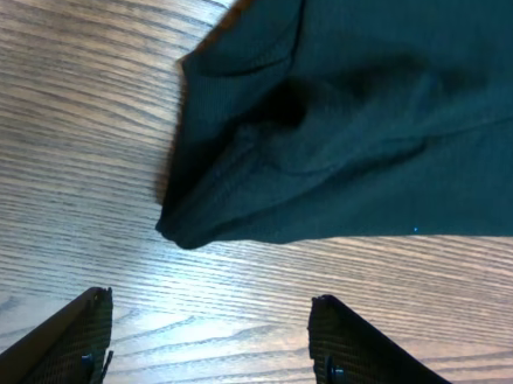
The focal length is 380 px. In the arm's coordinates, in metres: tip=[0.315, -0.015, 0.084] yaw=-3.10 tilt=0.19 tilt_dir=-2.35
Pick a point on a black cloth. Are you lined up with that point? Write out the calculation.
Black cloth: pixel (385, 116)
Spot straight below the gripper: (186, 188)
Gap right in the image ~ 0.086 m
Gap up in the image ~ 0.034 m
Image right, in the arm's axes = (cos(yaw), sin(yaw)) = (cos(-3.10), sin(-3.10)) = (-0.999, -0.042)
Image up, in the arm's axes = (-sin(yaw), cos(yaw)) = (0.042, -0.999)
Move = gap right * image right + gap up * image up = 0.086 * (-0.999, -0.042) + 0.034 * (0.042, -0.999) = (-0.084, -0.038) m
New position = tip + move = (0.315, -0.015) + (-0.084, -0.038) = (0.231, -0.053) m
Distance to move = sqrt((-0.084)**2 + (-0.038)**2) = 0.092 m
Lined up (within 0.02 m)? 0.092 >= 0.02, so no
